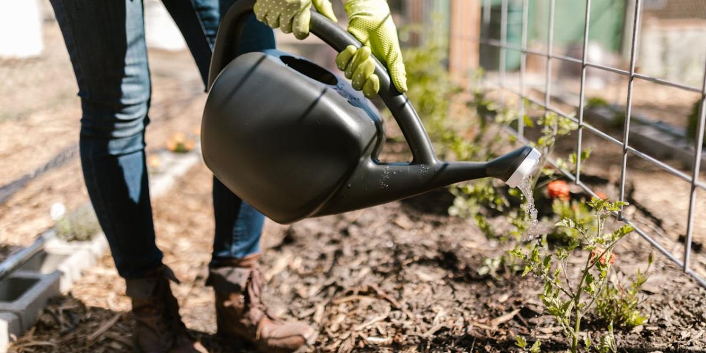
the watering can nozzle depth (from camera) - 1.38 m
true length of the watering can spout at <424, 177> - 0.36 m
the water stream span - 0.10 m
